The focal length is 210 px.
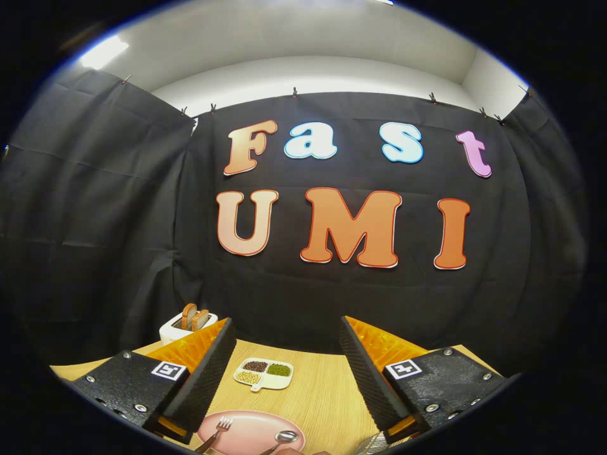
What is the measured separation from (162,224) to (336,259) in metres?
0.83

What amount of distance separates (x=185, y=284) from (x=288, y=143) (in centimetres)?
91.9

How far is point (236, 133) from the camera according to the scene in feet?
3.03

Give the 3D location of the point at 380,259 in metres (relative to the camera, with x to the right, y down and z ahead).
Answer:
(0.282, 0.131, 0.714)

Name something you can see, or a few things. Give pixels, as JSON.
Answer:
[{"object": "pink plate", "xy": [249, 431]}]

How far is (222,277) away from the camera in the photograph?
34.59 inches

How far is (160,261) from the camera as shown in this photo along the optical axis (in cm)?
82.2

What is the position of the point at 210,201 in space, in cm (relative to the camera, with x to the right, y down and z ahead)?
(-44.7, -15.1, 93.1)

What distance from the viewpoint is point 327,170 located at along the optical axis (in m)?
0.79

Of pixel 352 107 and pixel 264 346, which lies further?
pixel 352 107

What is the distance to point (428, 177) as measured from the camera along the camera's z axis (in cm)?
69.2

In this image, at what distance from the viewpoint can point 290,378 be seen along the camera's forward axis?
1.391 ft

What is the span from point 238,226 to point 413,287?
0.77 metres

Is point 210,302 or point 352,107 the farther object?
point 210,302

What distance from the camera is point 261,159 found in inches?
34.40

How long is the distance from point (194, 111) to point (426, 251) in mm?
1545

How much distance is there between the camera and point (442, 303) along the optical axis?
2.075 ft
